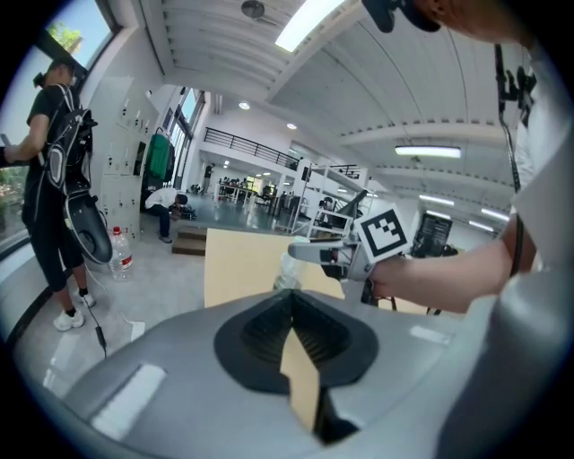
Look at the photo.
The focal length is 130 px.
**Question:** camera distance: the spot at pixel (368,161) less than the spot at pixel (187,304)? Write 1 for yes and 0 for no.
**Answer:** 0

**Question:** So how far is the spot at pixel (186,205) from the spot at pixel (293,230)? A rough figure will do. Tell me briefly.
**Answer:** Straight line: 7 ft.

**Question:** Compute the depth of the spot at pixel (186,205) in camera coordinates. A rough figure will do. Tell me briefly.
**Answer:** About 7 ft from the camera.

